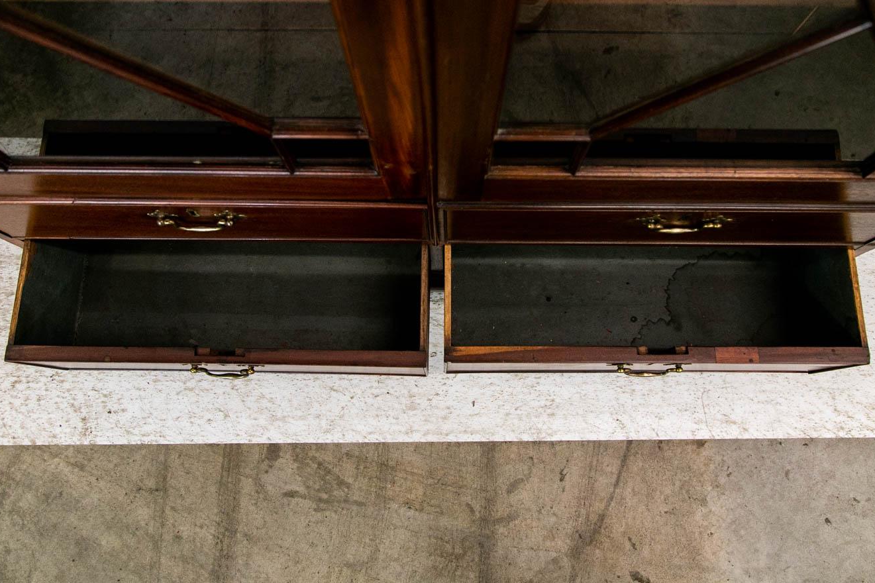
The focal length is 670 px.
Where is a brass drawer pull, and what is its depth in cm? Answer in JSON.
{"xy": [196, 226], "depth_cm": 73.7}
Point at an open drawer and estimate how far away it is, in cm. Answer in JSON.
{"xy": [650, 309], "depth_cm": 90.9}
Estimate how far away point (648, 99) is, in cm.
51.3
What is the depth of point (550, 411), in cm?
100.8
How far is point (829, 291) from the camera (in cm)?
85.3
